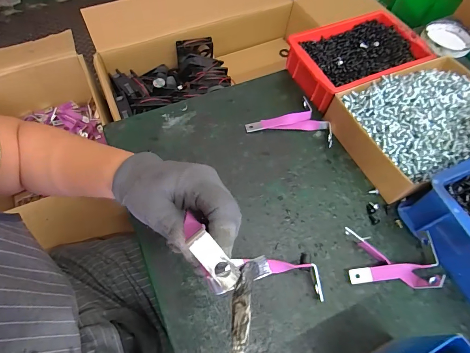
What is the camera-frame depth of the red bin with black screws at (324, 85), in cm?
49.1
